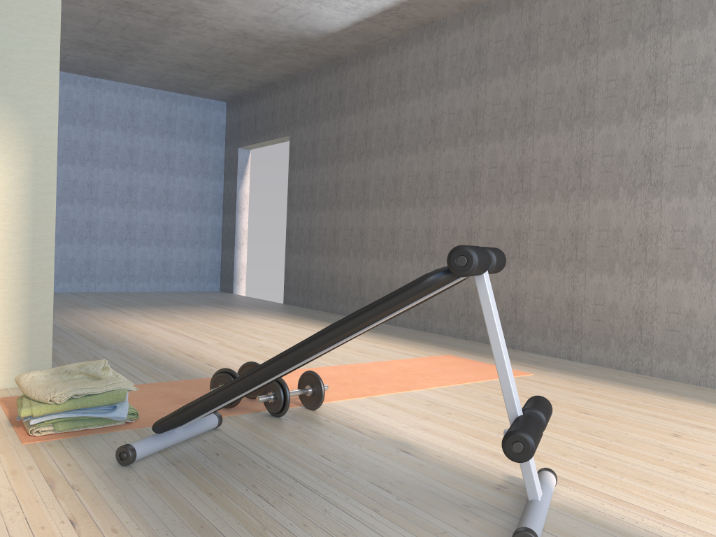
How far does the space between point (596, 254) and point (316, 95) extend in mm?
4032

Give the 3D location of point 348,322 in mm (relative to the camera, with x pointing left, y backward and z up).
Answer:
(26, -1737, -152)

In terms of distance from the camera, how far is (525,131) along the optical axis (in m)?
4.70

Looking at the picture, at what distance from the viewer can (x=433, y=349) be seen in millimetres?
4569

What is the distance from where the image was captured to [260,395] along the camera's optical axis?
9.33 feet

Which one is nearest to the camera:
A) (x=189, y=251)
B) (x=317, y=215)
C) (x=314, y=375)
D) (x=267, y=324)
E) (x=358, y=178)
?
(x=314, y=375)

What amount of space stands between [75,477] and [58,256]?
6695 millimetres

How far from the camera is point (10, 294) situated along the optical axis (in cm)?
290

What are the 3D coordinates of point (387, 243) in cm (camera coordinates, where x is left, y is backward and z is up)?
(-29, -601, 24)

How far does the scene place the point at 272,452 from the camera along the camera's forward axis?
2170 millimetres

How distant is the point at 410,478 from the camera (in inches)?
78.1

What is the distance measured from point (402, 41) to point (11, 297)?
427 cm

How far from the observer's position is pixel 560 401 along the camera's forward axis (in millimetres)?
3131

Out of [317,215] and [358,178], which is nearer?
[358,178]

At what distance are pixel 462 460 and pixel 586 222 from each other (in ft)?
8.57

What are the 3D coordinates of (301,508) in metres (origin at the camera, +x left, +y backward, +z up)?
(0.16, -1.72, -0.67)

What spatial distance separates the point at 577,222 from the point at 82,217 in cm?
626

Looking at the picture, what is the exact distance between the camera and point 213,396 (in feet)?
6.30

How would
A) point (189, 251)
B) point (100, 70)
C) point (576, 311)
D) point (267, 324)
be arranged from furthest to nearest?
1. point (189, 251)
2. point (100, 70)
3. point (267, 324)
4. point (576, 311)

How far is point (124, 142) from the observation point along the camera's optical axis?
27.0 ft

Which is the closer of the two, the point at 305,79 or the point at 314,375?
the point at 314,375

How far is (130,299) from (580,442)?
606 centimetres

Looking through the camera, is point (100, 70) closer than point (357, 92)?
No
